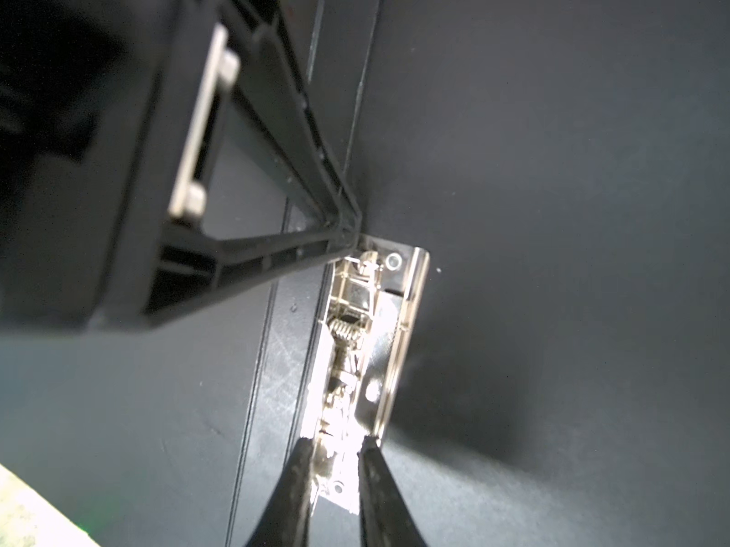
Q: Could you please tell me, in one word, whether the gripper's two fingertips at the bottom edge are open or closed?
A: Open
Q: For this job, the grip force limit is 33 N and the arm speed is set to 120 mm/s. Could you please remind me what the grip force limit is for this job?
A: The grip force limit for this job is 33 N.
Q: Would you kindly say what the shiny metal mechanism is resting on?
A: The shiny metal mechanism is on a dark, flat surface.
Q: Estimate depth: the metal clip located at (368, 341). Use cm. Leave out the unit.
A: 11.9
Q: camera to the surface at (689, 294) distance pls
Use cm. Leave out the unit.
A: 9.4
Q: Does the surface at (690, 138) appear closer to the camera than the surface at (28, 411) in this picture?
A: Yes.
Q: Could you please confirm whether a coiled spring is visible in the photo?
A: Yes, a coiled spring is visible.
